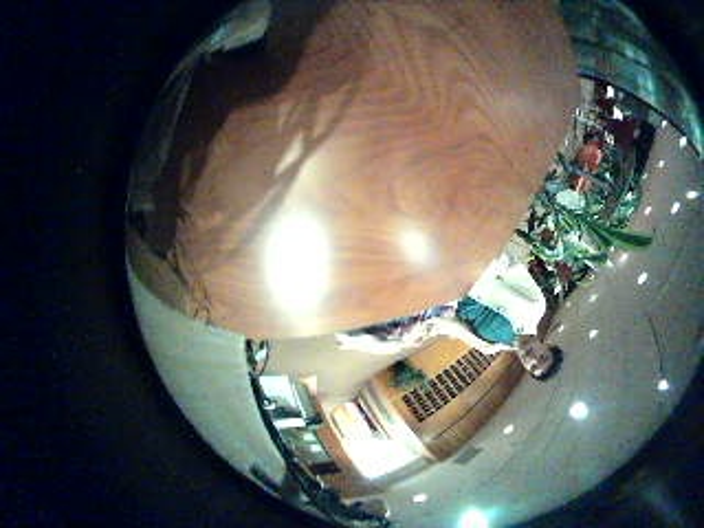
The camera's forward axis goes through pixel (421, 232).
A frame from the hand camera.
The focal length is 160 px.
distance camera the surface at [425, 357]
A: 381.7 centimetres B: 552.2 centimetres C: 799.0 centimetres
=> A
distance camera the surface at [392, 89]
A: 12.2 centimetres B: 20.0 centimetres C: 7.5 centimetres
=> C
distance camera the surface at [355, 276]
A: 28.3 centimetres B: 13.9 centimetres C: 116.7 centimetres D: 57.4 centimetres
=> B
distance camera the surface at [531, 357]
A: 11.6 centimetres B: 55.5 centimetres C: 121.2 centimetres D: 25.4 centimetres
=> B
